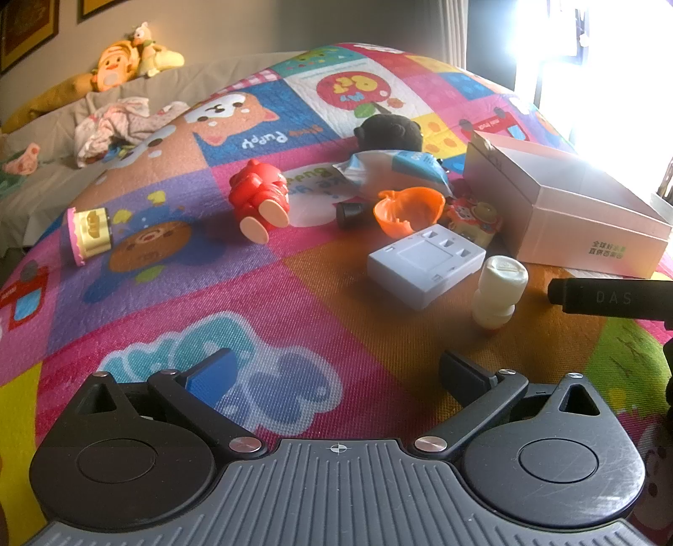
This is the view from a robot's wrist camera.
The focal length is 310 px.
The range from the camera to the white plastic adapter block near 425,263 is 20 centimeters.
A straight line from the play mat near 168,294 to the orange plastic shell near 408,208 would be 20 centimeters long.
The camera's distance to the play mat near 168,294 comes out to 20 centimeters.
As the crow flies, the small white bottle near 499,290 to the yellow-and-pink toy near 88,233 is 32 centimeters.
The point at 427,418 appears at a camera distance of 13 centimeters.
